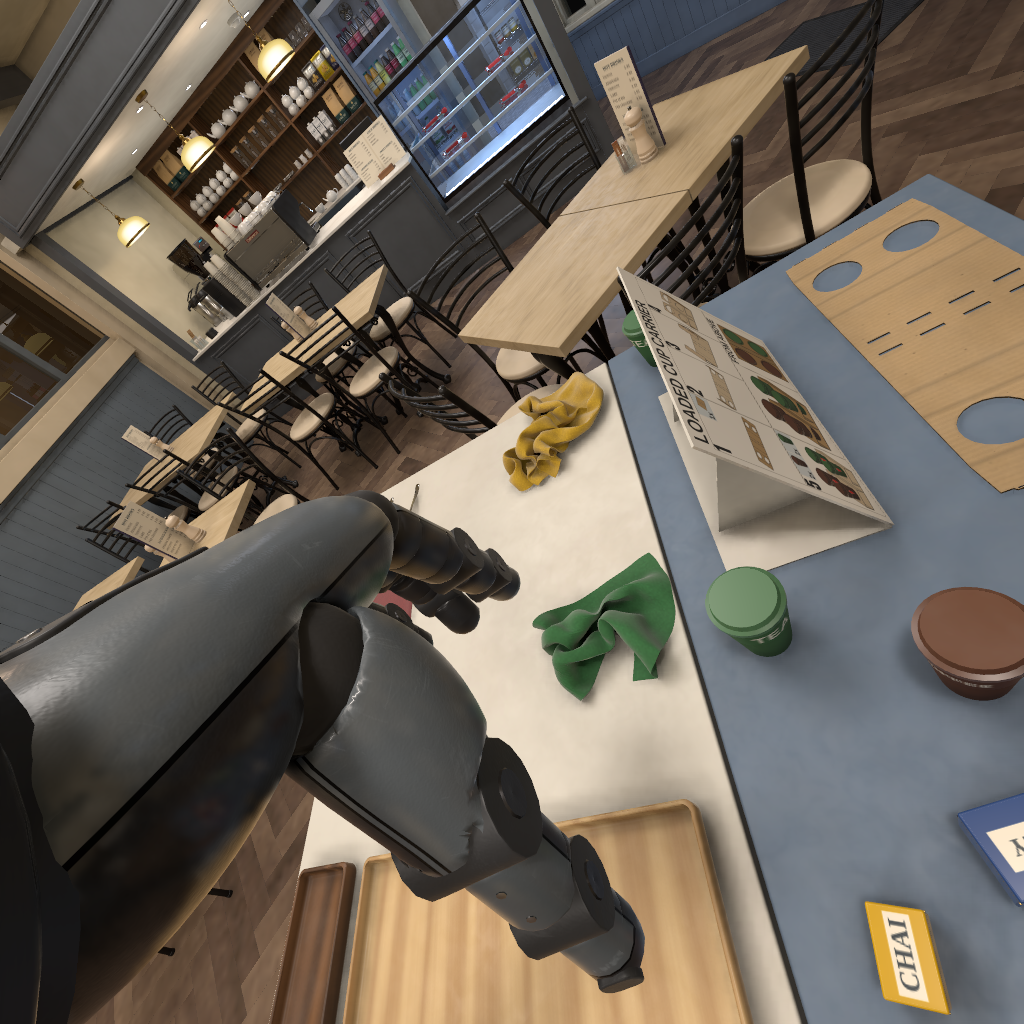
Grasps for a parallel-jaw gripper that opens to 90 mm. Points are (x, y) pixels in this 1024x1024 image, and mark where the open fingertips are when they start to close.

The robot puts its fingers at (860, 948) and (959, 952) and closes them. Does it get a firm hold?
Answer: Yes

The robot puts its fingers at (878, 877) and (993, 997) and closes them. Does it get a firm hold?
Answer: No

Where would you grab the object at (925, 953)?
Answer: [[861, 944], [957, 963]]

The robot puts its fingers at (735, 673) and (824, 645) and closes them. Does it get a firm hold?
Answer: No

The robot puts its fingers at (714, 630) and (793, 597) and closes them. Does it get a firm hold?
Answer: Yes

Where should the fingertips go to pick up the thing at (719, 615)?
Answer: [[714, 628], [789, 590]]

